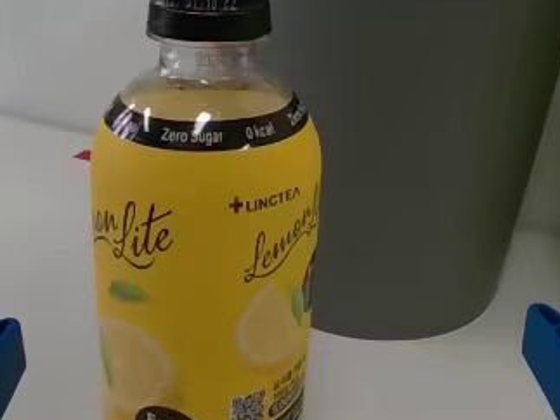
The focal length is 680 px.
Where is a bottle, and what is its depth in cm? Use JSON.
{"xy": [207, 195], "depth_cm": 15.9}
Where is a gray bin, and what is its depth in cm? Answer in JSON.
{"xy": [429, 56], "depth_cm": 28.7}
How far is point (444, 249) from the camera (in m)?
0.335
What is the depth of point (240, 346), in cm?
17.6
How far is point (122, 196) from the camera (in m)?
0.164
